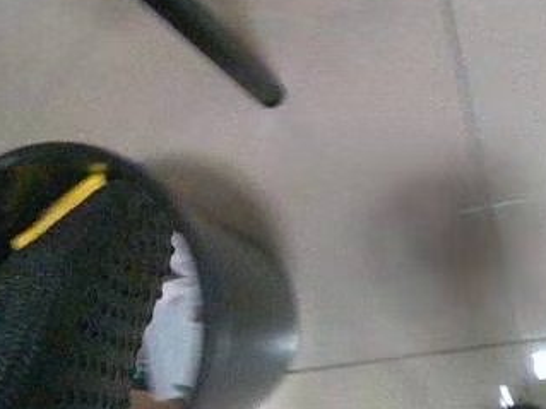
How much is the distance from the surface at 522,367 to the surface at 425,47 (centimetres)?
Approximately 28.7 cm.
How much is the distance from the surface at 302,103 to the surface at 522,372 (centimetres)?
Approximately 29.7 cm.
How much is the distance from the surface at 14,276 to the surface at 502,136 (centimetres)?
Approximately 56.2 cm.
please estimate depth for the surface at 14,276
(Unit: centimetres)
Approximately 7.4 cm.
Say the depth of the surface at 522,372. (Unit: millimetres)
Approximately 560 mm.
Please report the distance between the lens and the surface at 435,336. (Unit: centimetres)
Approximately 58.0 cm.
